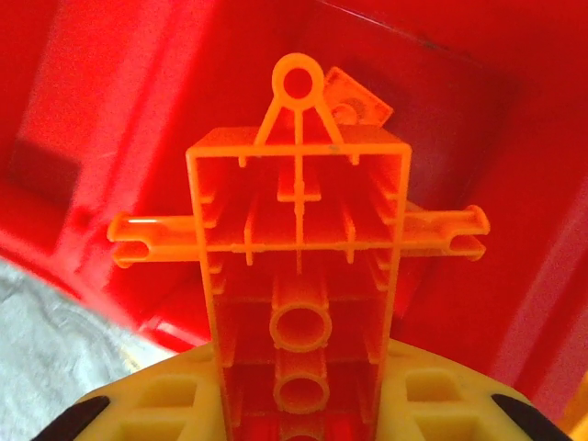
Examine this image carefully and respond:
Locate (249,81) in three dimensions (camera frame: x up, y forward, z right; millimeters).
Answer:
(51, 131, -17)

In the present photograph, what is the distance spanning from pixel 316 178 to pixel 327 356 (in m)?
0.035

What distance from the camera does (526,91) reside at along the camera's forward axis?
140mm

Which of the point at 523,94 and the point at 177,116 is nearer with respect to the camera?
the point at 177,116

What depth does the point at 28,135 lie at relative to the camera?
0.188 metres

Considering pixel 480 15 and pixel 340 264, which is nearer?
pixel 340 264

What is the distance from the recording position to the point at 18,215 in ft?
0.540

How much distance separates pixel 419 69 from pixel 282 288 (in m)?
0.134

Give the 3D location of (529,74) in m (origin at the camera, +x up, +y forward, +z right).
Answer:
(0.056, 0.136, 0.090)

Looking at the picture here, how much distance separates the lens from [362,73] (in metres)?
0.161

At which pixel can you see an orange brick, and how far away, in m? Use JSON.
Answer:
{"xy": [299, 277], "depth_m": 0.067}

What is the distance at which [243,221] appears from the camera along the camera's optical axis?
0.064 meters

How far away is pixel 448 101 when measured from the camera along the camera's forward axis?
6.16 inches

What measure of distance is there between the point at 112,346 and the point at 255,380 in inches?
6.24

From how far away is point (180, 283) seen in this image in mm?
157

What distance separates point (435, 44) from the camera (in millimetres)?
154

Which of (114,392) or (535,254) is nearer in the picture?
(114,392)
